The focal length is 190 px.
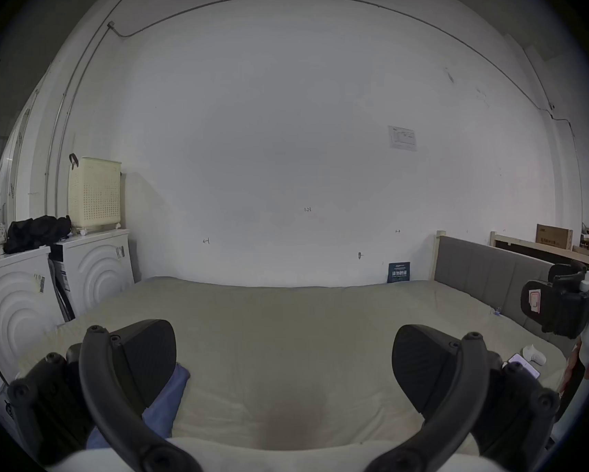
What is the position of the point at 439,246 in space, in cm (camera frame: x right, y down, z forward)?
(99.8, 7.6, 110.9)

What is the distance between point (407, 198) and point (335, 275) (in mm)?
706

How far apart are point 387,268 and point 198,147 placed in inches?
58.46

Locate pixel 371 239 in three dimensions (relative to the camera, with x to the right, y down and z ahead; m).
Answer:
(0.491, 0.021, 1.184)

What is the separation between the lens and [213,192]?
1.118m

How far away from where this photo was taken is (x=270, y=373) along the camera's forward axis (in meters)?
0.465

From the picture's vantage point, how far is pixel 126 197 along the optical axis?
1099 millimetres

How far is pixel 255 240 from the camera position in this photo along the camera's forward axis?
1162mm

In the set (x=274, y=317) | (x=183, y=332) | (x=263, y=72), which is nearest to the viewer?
(x=183, y=332)

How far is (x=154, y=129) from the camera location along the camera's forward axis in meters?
1.034

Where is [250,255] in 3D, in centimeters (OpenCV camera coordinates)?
(-26.8, 12.3, 117.2)

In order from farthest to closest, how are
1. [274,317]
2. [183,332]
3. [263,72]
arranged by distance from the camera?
[263,72] → [274,317] → [183,332]

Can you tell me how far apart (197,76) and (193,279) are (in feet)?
4.858

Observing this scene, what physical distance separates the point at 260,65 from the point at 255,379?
1676mm

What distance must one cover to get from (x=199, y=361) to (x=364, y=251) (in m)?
1.069

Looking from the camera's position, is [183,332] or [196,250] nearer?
[183,332]

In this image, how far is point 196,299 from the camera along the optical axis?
0.888m

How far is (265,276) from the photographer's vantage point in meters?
1.189

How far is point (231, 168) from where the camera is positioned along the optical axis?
1101mm

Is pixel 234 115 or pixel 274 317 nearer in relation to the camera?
pixel 274 317

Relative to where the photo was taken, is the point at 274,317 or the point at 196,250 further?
the point at 196,250

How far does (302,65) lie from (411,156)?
0.980 metres

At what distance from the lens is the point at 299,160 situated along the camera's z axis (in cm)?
110.7
